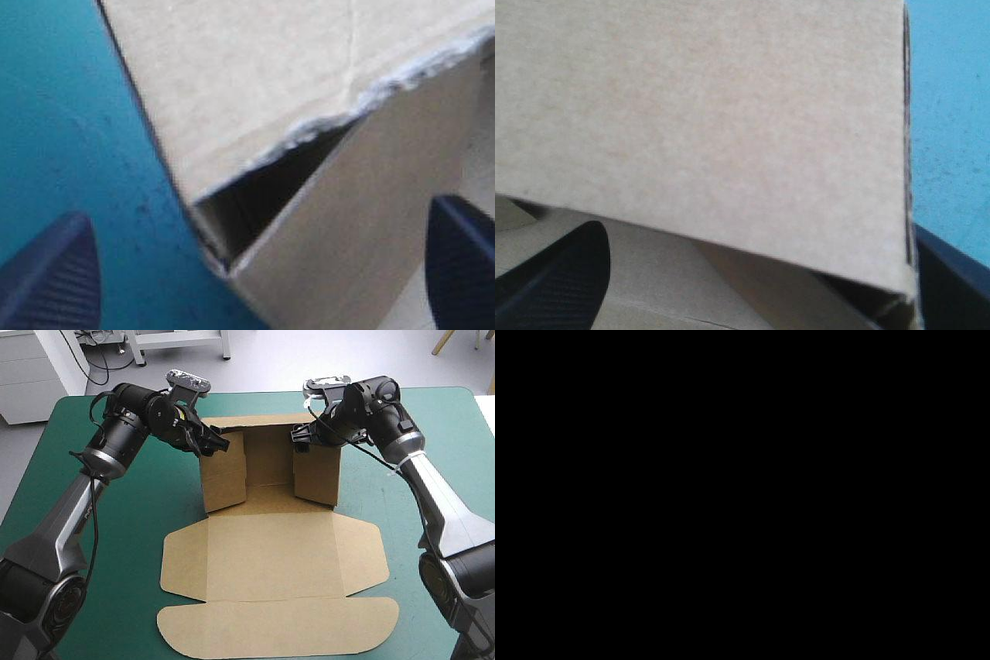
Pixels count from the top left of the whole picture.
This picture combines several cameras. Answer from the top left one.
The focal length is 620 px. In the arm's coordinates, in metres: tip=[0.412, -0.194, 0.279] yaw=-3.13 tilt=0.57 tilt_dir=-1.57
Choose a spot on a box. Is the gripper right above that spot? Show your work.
Box: pixel (361, 4)
Where the gripper would land: (261, 247)
Offset right in the picture ≈ 0.024 m
Offset up in the picture ≈ 0.051 m
Picture right, in the arm's axes = (cos(yaw), sin(yaw)) = (cos(-3.13), sin(-3.13)) = (-1.000, -0.012)
Picture up, in the arm's axes = (-sin(yaw), cos(yaw)) = (0.012, -1.000)
Move = offset right × picture right + offset up × picture up = 0.024 × (-1.000, -0.012) + 0.051 × (0.012, -1.000) = (-0.023, -0.051) m
Goal = tip + move = (0.412, -0.194) + (-0.023, -0.051) = (0.389, -0.245) m
Length of the move = √((-0.023)² + (-0.051)²) = 0.056 m
Lined up (within 0.02 m)? 0.056 ≥ 0.02, so no
